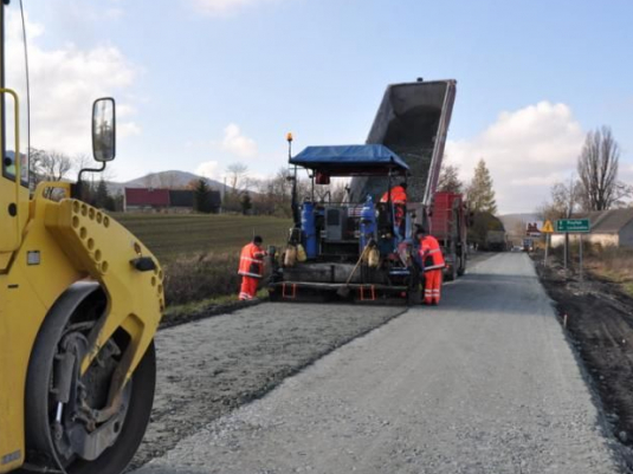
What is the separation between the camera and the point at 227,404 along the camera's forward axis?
6.26m

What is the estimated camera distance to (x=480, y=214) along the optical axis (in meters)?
68.9

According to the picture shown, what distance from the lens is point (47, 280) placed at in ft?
11.9

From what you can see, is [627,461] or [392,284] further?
[392,284]

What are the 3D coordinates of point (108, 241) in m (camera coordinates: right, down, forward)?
(-1.20, 0.03, 4.01)

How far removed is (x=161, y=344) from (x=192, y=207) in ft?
217

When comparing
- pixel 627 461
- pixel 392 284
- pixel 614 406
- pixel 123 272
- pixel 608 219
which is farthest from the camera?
pixel 608 219

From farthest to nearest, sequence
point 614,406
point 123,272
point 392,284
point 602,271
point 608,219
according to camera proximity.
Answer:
point 608,219 > point 602,271 > point 392,284 > point 614,406 > point 123,272

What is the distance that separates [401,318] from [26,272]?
32.8 ft

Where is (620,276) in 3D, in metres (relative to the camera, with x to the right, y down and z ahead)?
(13.96, 1.81, 34.01)

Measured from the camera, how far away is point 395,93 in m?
20.4

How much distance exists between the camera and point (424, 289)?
50.5 ft

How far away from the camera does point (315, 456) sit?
5.01 meters

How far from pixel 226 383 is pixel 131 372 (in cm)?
287

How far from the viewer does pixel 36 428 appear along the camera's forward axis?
3456 mm

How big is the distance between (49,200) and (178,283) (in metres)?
12.6

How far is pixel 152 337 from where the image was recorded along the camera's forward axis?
4.48 m

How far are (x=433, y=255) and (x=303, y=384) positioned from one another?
27.6 feet

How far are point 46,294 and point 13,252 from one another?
31cm

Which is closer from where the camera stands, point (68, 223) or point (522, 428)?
point (68, 223)

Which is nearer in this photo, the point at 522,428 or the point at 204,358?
the point at 522,428

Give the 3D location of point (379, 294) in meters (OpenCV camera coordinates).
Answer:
(1.32, 1.23, 15.20)

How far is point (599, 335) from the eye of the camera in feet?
40.5
